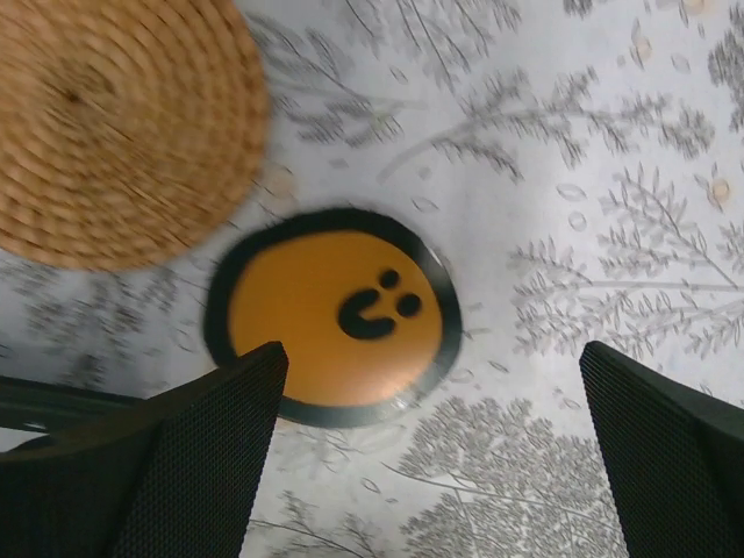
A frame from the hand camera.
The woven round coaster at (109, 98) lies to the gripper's left.
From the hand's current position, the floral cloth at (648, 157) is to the right.
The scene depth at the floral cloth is 19.1 cm.
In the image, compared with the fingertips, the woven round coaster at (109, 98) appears higher.
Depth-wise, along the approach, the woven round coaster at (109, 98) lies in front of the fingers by 5.9 cm.
